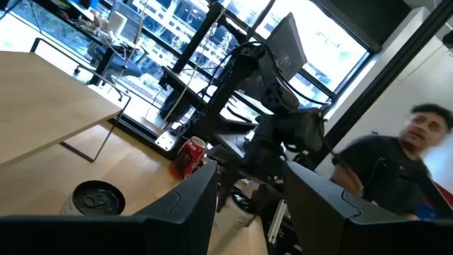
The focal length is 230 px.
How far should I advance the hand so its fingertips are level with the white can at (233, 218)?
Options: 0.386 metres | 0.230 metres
0.230 metres
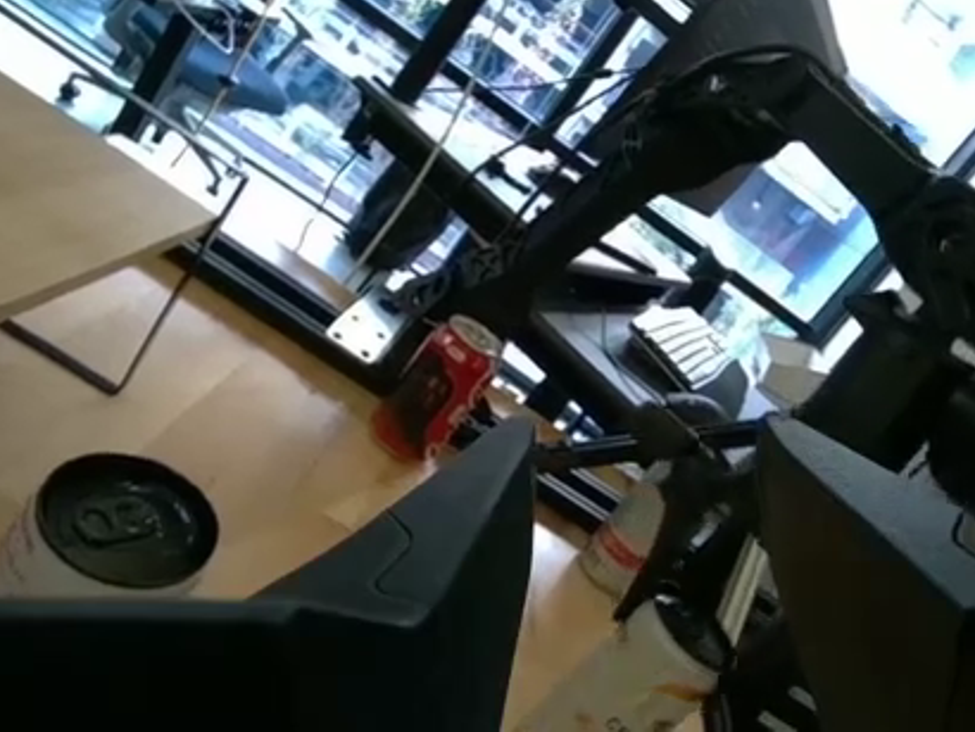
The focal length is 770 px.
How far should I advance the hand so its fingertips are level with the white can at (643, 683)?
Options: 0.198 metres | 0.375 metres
0.198 metres
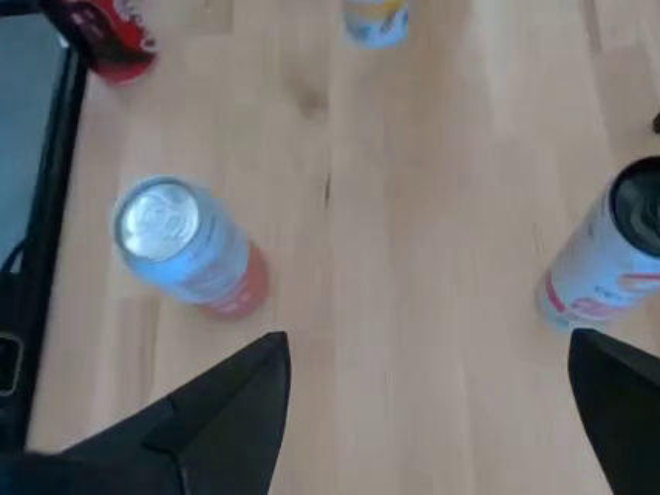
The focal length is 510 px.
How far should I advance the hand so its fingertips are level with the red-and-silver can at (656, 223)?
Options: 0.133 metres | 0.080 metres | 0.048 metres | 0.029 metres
0.133 metres
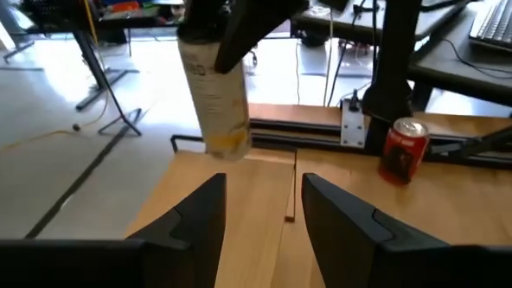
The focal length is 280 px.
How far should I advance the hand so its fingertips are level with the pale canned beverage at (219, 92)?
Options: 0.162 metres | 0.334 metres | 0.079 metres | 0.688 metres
0.162 metres
